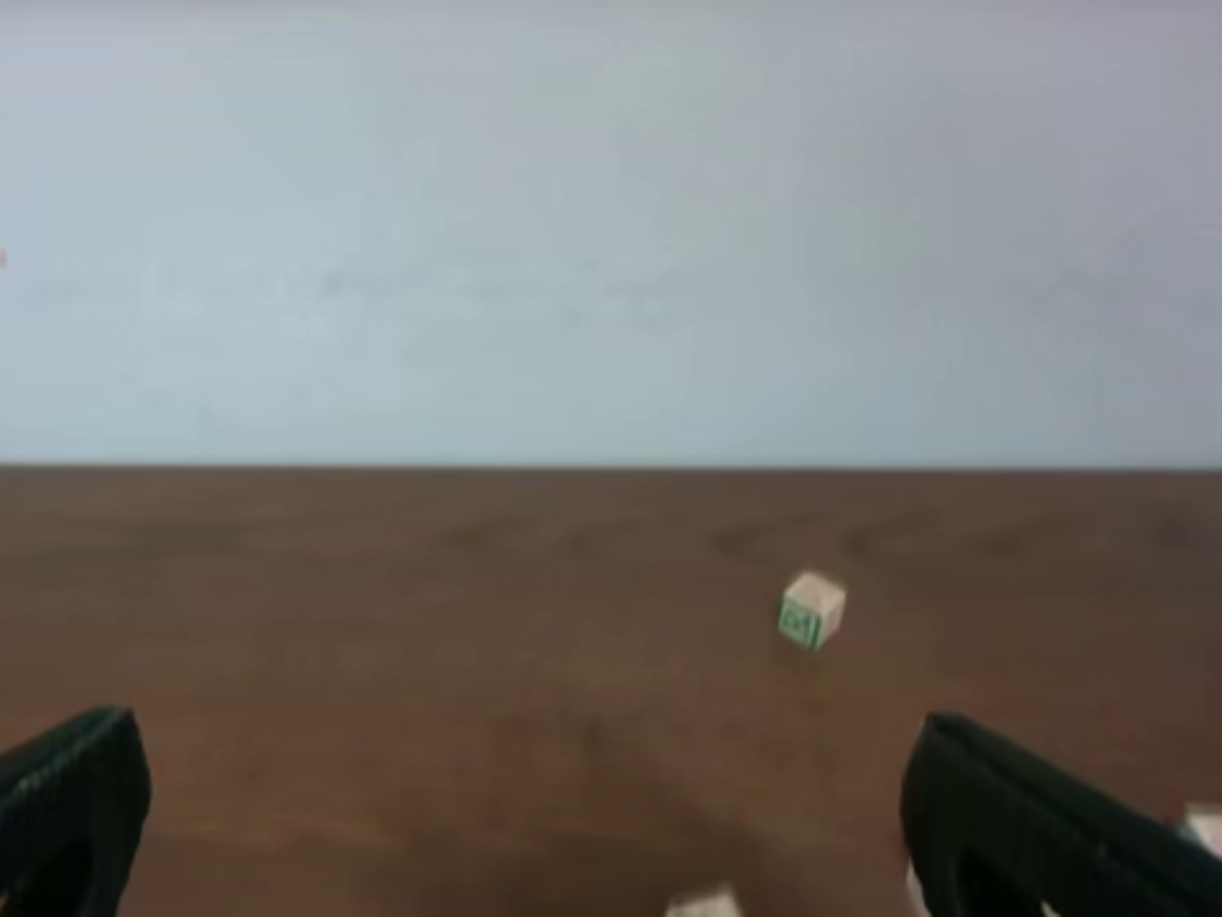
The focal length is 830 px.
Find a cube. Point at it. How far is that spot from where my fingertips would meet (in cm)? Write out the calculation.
Where the fingertips would meet: at (510, 751), depth ≈ 9.5 cm
Cube: at (813, 597), depth ≈ 51.9 cm
Ahead = object depth − fingertip depth = 51.9 − 9.5 = 42.4 cm
Right of the fingertips ≈ 18.6 cm
Down from the fingertips ≈ 5.3 cm
Total distance = √(ahead² + right² + down²) = √(42.4² + 18.6² + 5.3²) = 46.6 cm
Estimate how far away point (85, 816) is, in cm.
8.3
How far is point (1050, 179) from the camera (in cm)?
60.6
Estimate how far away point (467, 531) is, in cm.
63.2
